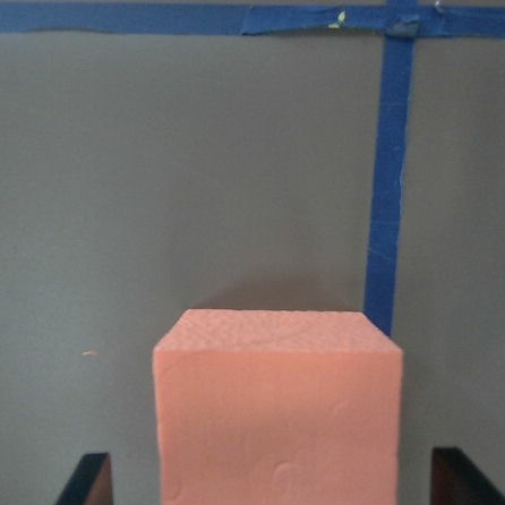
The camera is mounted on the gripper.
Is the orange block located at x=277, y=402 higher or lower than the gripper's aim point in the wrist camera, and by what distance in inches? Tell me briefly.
Should be 1.3 inches up.

